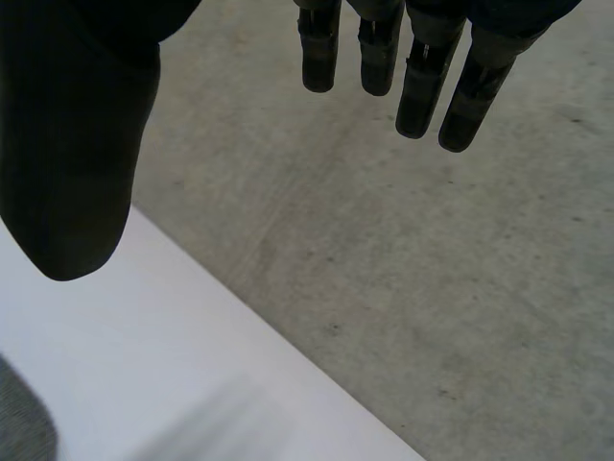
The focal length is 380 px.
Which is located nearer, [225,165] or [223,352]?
[223,352]

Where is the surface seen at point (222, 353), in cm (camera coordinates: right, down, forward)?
(-11.3, 17.6, 52.6)

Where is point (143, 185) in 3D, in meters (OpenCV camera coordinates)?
(-0.337, -0.087, 0.793)

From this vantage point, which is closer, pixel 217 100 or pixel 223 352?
pixel 223 352

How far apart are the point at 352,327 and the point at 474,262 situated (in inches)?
9.00

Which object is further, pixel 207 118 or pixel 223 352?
pixel 207 118

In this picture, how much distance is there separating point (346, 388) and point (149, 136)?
63.3 centimetres

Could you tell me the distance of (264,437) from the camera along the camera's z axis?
1.464 ft

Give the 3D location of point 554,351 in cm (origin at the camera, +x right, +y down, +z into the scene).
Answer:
(37.9, 18.6, 56.4)

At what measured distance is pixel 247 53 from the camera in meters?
0.722

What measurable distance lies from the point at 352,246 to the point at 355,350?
0.180 meters

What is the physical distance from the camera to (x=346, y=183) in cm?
66.3

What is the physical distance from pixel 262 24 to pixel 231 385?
2.074 ft

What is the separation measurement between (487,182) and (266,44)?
1.538 ft

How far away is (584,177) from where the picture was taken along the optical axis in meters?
0.553

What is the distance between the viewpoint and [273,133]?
0.705 m

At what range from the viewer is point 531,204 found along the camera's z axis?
575mm

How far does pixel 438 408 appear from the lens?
61.4 cm

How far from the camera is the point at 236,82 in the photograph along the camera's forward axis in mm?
730

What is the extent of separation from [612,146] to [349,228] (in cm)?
40.4

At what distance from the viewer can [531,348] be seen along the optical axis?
0.573 m
